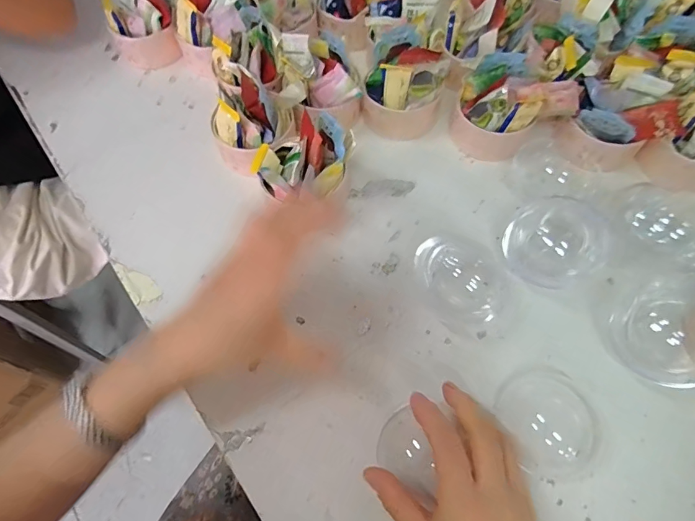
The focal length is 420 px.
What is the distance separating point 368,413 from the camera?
34.0 centimetres

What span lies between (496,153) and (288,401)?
1.042 ft

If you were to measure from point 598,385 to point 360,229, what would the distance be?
0.804 ft

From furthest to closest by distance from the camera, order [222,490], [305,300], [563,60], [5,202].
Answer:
[5,202] > [222,490] > [563,60] > [305,300]

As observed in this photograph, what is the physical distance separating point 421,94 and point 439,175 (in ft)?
0.271

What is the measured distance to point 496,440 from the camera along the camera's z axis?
0.281 metres

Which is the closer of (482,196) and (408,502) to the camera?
(408,502)

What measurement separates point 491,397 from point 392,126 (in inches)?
11.19

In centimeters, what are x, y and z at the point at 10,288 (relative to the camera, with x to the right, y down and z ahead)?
(-50.6, 4.2, 63.2)

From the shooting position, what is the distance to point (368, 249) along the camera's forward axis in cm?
40.9

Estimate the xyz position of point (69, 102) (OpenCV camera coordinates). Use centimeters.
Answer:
(-32.9, -18.6, 49.7)

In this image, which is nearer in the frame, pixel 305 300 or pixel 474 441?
pixel 474 441

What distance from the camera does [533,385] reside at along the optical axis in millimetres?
341

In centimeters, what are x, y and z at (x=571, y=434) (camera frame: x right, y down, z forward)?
(16.8, 13.0, 31.5)

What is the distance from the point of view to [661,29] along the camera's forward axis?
0.434 metres

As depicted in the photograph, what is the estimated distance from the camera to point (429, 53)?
425 mm

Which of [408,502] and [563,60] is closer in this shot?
[408,502]

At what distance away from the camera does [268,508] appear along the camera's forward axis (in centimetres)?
31.4

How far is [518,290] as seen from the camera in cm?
38.1

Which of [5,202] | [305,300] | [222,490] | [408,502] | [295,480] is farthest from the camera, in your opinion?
[5,202]

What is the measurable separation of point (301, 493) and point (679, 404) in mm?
304

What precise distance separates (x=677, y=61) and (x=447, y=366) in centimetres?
37.2

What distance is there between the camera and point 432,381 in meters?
0.350
